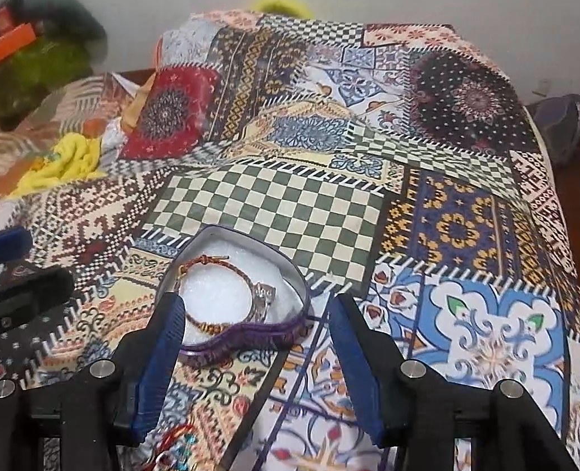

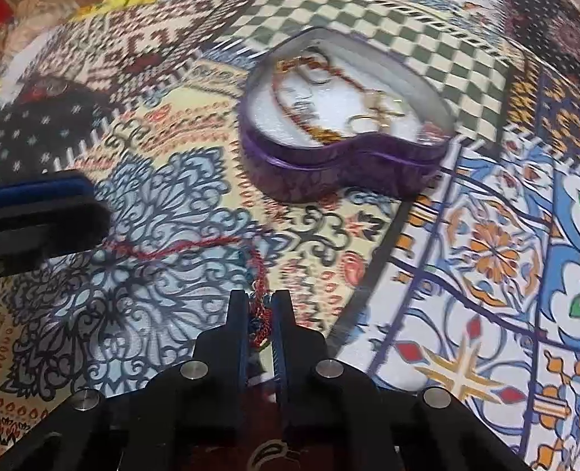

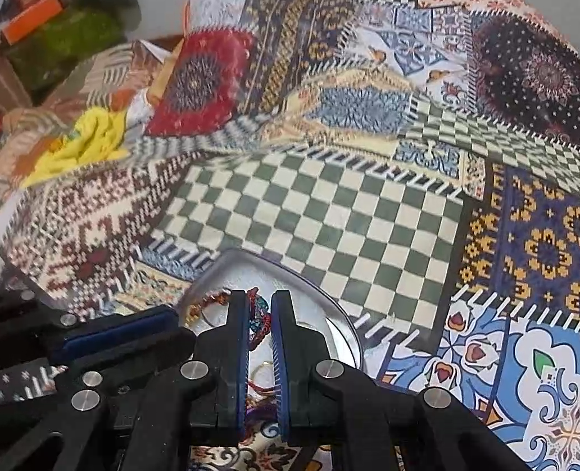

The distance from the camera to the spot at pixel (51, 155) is 18.9 inches.
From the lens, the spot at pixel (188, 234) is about 9.2 inches away.
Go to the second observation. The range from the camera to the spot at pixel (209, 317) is 4.8 inches.
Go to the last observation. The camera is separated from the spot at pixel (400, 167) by 9.3 inches.
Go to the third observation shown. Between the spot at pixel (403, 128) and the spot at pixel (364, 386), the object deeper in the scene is the spot at pixel (403, 128).
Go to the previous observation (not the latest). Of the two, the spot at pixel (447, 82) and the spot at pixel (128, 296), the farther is the spot at pixel (447, 82).
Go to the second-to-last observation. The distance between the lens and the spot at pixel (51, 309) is 4.6 inches.
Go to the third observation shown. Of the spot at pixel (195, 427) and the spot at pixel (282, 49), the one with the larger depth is the spot at pixel (282, 49).
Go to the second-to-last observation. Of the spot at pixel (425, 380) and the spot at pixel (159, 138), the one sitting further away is the spot at pixel (159, 138).
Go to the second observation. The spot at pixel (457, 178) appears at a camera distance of 6.6 inches.
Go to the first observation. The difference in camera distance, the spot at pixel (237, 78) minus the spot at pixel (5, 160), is -4.9 inches.
